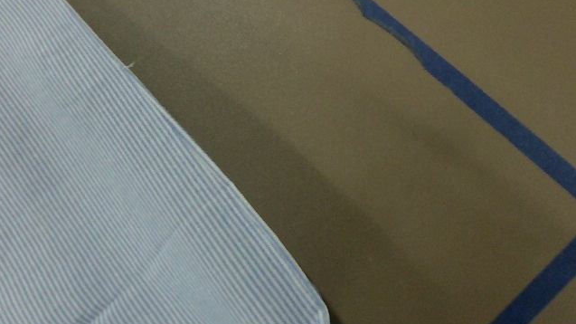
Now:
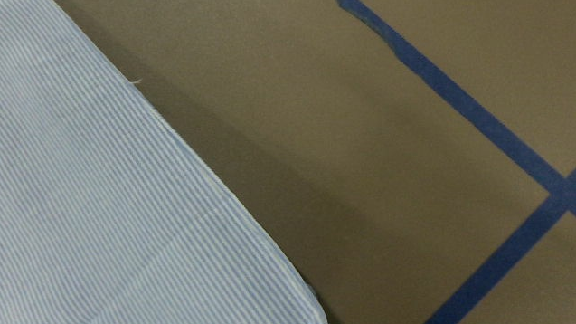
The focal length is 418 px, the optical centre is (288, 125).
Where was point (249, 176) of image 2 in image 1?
[265, 191]
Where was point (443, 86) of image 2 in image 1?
[474, 98]
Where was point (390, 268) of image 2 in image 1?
[417, 295]
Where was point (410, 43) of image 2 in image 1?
[437, 54]
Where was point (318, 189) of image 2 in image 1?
[339, 207]
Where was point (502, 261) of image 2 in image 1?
[544, 290]
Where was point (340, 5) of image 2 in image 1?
[363, 15]
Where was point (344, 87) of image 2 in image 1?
[368, 98]
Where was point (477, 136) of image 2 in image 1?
[513, 152]
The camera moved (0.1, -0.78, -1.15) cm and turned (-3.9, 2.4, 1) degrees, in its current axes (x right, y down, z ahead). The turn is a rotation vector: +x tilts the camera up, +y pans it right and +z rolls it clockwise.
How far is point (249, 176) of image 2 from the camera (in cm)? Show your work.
Same point in image 1: (265, 191)
Lens distortion: small
Without the rotation = (265, 191) rotated by (3.9, -2.4, -1) degrees = (249, 163)
Disparity in y = 163 - 176 = -13 px
Pixels from centre = 163 - 125 = 38 px
Depth = (focal length * move down - pixels from centre * move ahead) / disparity = (418 * (-0.78) - 38 * (-1.15)) / (-13) = (-326.04 - (-43.7)) / (-13) = -282.34 / (-13) = 21.7 cm
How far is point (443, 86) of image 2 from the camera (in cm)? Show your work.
Same point in image 1: (474, 98)
Lens distortion: small
Without the rotation = (474, 98) rotated by (3.9, -2.4, -1) degrees = (454, 67)
Disparity in y = 67 - 86 = -19 px
Pixels from centre = 67 - 125 = -58 px
Depth = (focal length * move down - pixels from centre * move ahead) / disparity = (418 * (-0.78) - (-58) * (-1.15)) / (-19) = (-326.04 - 66.7) / (-19) = -392.74 / (-19) = 20.7 cm
